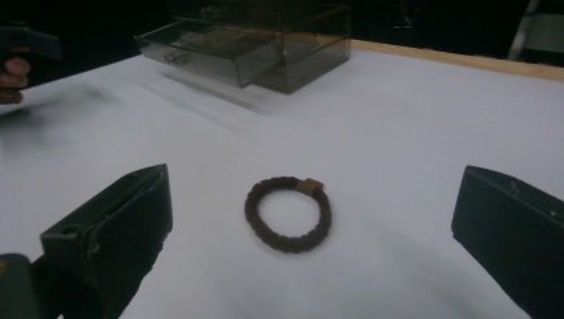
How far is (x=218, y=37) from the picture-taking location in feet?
1.250

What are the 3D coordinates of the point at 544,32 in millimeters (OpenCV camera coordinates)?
(1106, -533, 1211)

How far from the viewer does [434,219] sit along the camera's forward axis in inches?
7.13

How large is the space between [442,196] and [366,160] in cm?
6.1

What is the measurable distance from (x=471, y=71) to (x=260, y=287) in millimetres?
347

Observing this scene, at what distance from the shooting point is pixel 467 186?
0.084 m

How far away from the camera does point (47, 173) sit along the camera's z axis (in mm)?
268

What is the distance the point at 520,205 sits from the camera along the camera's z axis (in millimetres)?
69

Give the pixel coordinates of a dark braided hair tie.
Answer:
[287,214]

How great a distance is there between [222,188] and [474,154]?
0.652ft

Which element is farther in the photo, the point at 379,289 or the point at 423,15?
the point at 423,15

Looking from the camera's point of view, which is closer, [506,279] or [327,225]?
[506,279]

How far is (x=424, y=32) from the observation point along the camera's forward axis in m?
1.522

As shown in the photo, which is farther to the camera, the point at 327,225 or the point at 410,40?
the point at 410,40

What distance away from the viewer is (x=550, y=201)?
6.8cm

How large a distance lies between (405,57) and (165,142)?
328 mm

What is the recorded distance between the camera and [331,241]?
17.7 cm

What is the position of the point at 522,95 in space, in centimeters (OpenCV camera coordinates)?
(24.1, -6.4, 28.8)
